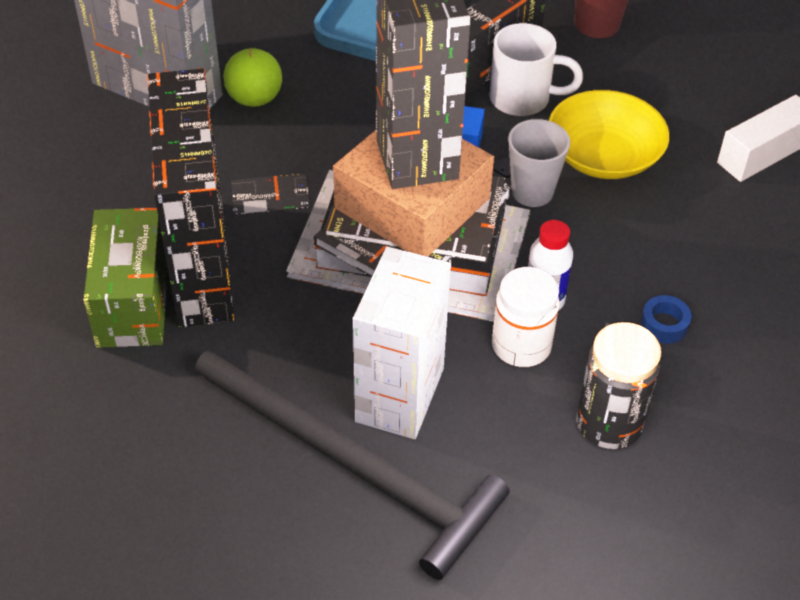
How far does the camera sit from the mug seen at column 527, row 79 in feet?
Answer: ~5 feet
Estimate how far from the lens the block seen at column 762, row 140 is. (in feet)
Answer: ~5 feet
Please verify whether the lens is less than 7 feet from the bowl seen at column 611, row 133. True or false?
Answer: true
distance point column 206, row 178 and the bowl seen at column 611, row 133
(in feet)
Answer: ~2 feet
